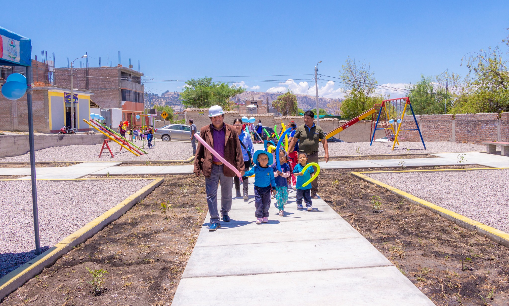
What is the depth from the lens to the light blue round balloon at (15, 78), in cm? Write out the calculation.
Edges: (7, 77), (26, 79)
Physical size across the line of sight ≈ 22.0 cm
Apparent size = √((26 - 7)² + (79 - 77)²) = 19 px
Focal length ≈ 360 px
Distance from the camera = focal length · physical size / apparent size = 360 · 22.0 / 19 = 416.8 cm
